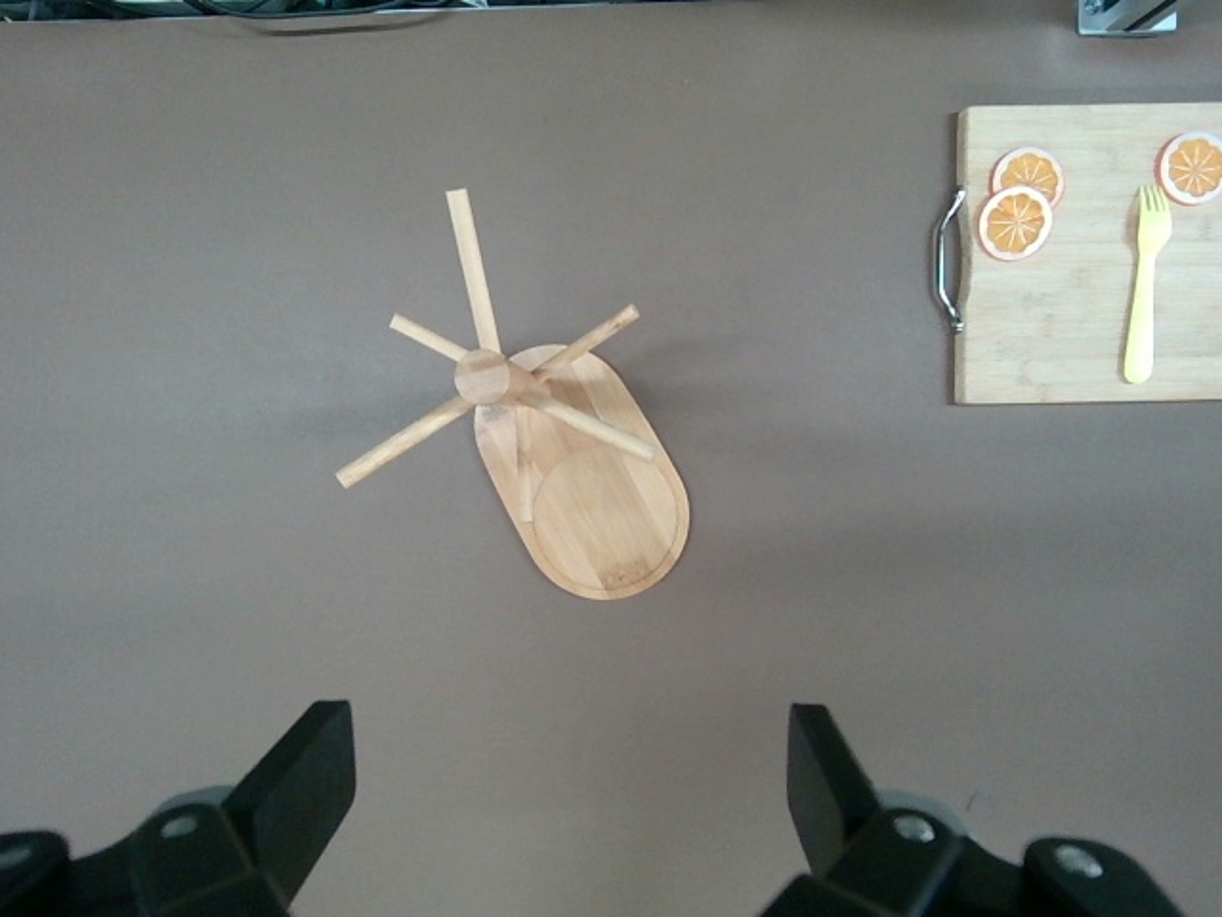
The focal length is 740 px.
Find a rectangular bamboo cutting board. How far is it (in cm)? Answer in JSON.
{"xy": [1045, 316], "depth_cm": 60.2}
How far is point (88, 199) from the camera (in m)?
0.590
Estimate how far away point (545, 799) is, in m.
0.641
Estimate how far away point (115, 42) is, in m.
0.581
